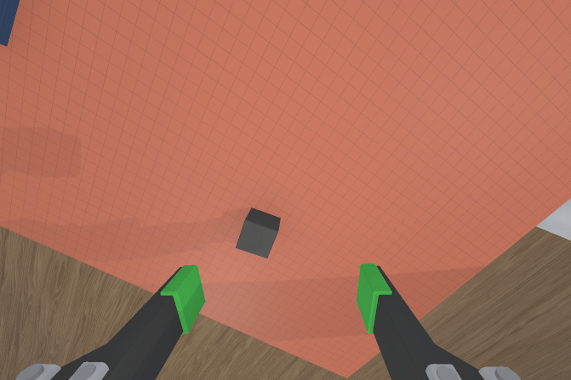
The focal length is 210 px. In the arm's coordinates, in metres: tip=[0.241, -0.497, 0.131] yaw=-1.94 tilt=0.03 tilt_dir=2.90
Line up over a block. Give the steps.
Block: at (259, 233)
Where the gripper would land: (286, 210)
Error right in the picture ≈ -0.022 m
Error up in the picture ≈ -0.009 m
Picture right, in the arm's axes = (cos(yaw), sin(yaw)) = (cos(-1.94), sin(-1.94)) = (-0.361, -0.933)
Picture up, in the arm's axes = (-sin(yaw), cos(yaw)) = (0.933, -0.361)
Move = error right × picture right + error up × picture up = -0.022 × (-0.361, -0.933) + (-0.009) × (0.933, -0.361) = (0.000, 0.024) m
New position = tip + move = (0.241, -0.497) + (0.000, 0.024) = (0.241, -0.473) m
Length of the move = √(0.000² + 0.024²) = 0.024 m
Lined up before moving (within 0.02 m)? 0.024 ≥ 0.02, so no
